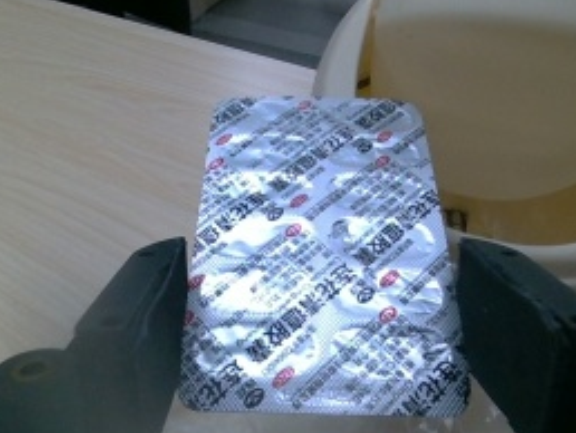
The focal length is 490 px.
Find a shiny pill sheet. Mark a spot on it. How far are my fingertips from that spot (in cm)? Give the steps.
Where the fingertips would meet: at (316, 271), depth ≈ 11.2 cm
Shiny pill sheet: at (320, 253), depth ≈ 9.2 cm
Forward = object depth - fingertip depth = 9.2 - 11.2 = -2.0 cm
Right of the fingertips ≈ -0.1 cm
Down from the fingertips ≈ -0.5 cm
Total distance = √(forward² + right² + down²) = √((-2.0)² + (-0.1)² + (-0.5)²) = 2.1 cm
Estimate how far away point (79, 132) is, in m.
0.406
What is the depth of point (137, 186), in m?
0.362
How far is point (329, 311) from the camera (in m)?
0.086
